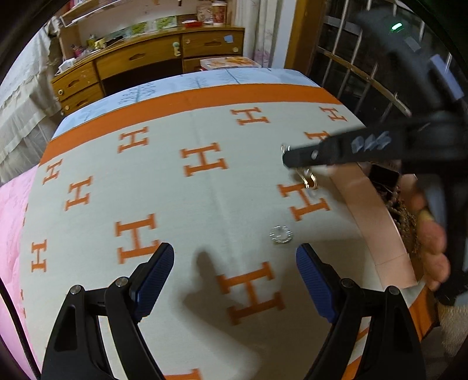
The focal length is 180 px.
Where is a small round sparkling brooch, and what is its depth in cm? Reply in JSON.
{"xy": [281, 234], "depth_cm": 15.9}
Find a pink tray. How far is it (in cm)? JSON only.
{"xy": [374, 222], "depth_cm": 14.0}
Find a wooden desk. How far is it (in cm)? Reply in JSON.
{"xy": [140, 64], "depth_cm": 67.4}
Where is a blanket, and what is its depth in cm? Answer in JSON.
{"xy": [181, 205], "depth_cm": 17.0}
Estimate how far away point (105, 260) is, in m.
0.135
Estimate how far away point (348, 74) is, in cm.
47.4
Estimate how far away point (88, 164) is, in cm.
19.3
